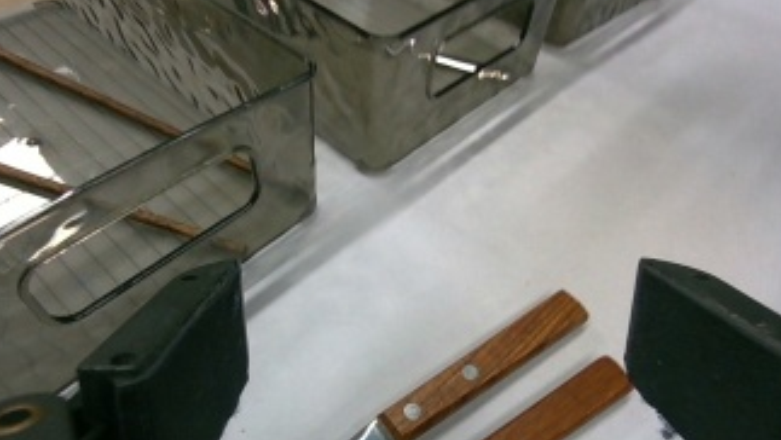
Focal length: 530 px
[request] need width of the riveted wooden handle near 417,414
[reply] 1.4 centimetres
[request] Need depth of the riveted wooden handle near 417,414 from the camera.
[reply] 17.9 centimetres
